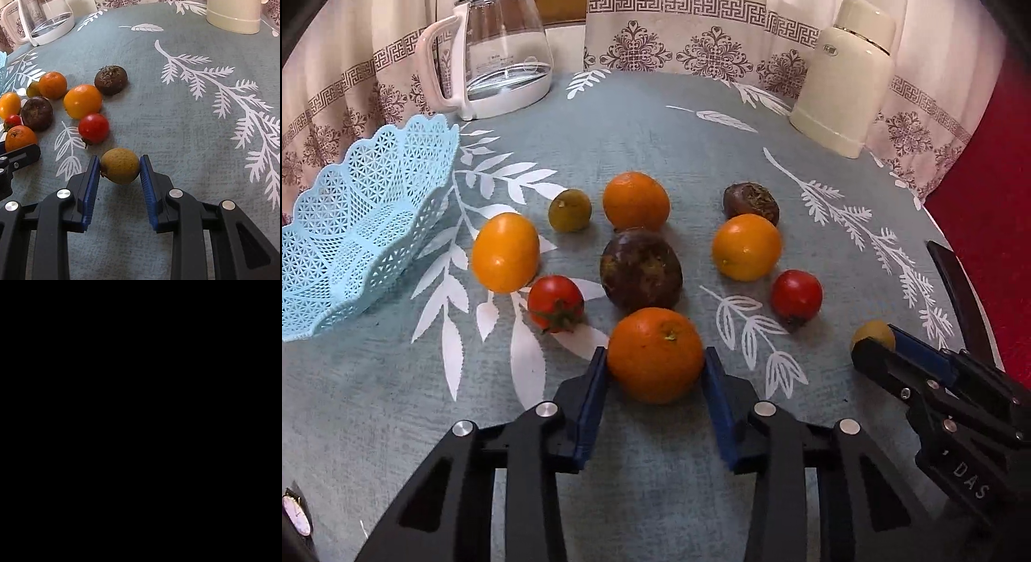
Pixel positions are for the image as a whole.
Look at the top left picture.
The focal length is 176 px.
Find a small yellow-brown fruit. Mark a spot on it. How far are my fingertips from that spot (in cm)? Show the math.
Where the fingertips would meet: at (121, 164), depth ≈ 12.9 cm
Small yellow-brown fruit: at (119, 164), depth ≈ 11.2 cm
Forward = object depth − fingertip depth = 11.2 − 12.9 = -1.7 cm
Right of the fingertips ≈ -0.1 cm
Down from the fingertips ≈ -0.4 cm
Total distance = √(forward² + right² + down²) = √((-1.7)² + (-0.1)² + (-0.4)²) = 1.7 cm
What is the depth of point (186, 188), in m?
0.117
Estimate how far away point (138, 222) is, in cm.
11.0
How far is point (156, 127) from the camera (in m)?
0.161
